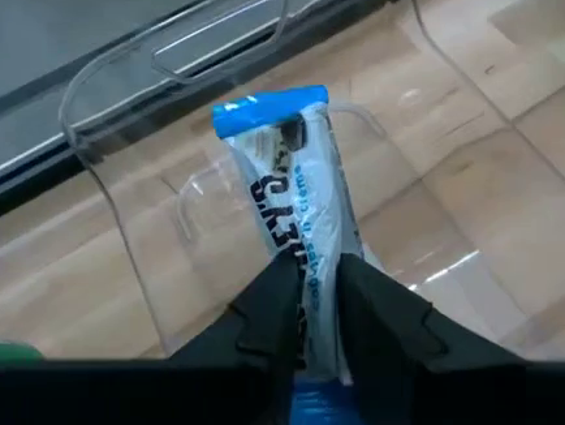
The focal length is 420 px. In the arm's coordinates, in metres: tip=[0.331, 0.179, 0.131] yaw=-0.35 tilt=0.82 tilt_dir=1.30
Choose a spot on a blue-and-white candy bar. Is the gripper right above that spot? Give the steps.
Blue-and-white candy bar: pixel (296, 181)
Where the gripper would land: (318, 271)
Gap right in the image ≈ -0.005 m
Gap up in the image ≈ 0.019 m
Image right, in the arm's axes = (cos(yaw), sin(yaw)) = (cos(-0.35), sin(-0.35)) = (0.939, -0.343)
Image up, in the arm's axes = (-sin(yaw), cos(yaw)) = (0.343, 0.939)
Move = gap right · image right + gap up · image up = -0.005 · (0.939, -0.343) + 0.019 · (0.343, 0.939) = (0.002, 0.020) m
New position = tip + move = (0.331, 0.179) + (0.002, 0.020) = (0.333, 0.199) m
Distance to move = √(0.002² + 0.020²) = 0.02010 m
Lined up (within 0.02 m)? 0.02010 ≥ 0.02, so no
